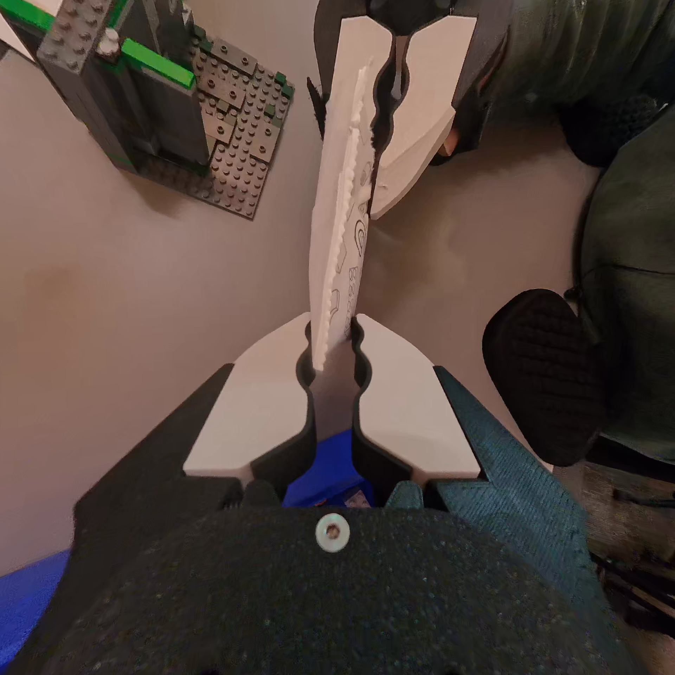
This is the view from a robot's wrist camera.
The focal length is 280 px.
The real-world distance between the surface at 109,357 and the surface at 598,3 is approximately 45 centimetres.
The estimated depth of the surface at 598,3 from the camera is 22 centimetres.
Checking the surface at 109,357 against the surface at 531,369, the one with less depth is the surface at 109,357.
